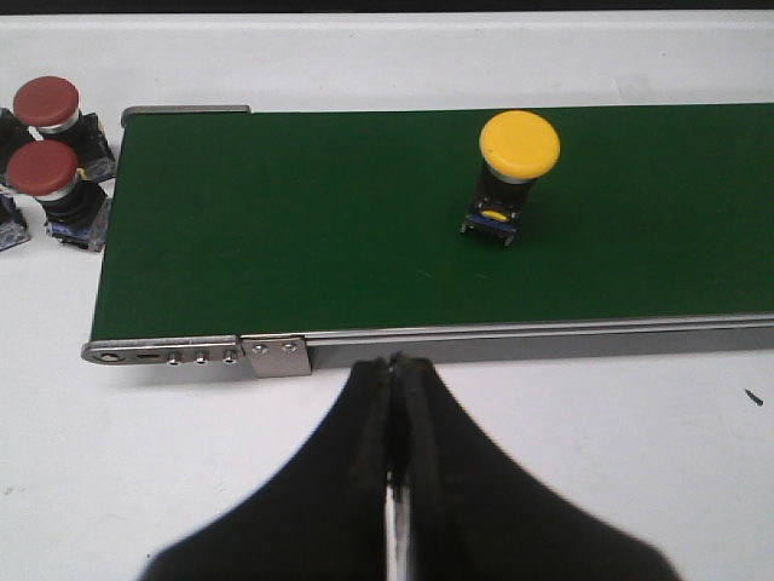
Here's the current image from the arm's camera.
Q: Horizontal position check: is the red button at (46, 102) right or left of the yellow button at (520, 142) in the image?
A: left
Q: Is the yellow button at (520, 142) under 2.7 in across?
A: yes
